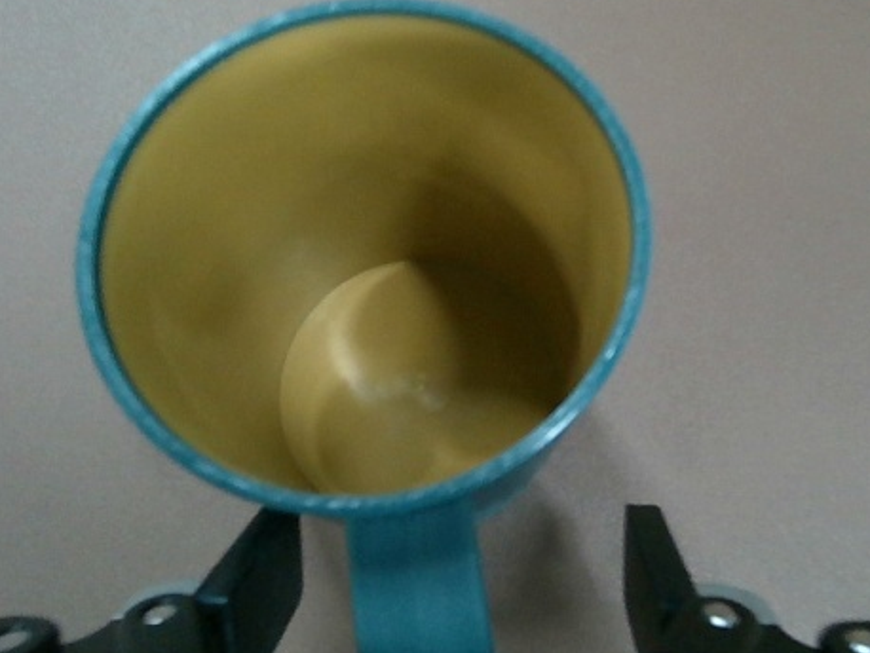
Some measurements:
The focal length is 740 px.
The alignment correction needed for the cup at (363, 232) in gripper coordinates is 2 cm to the left and 7 cm up.
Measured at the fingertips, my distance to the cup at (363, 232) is 8 cm.
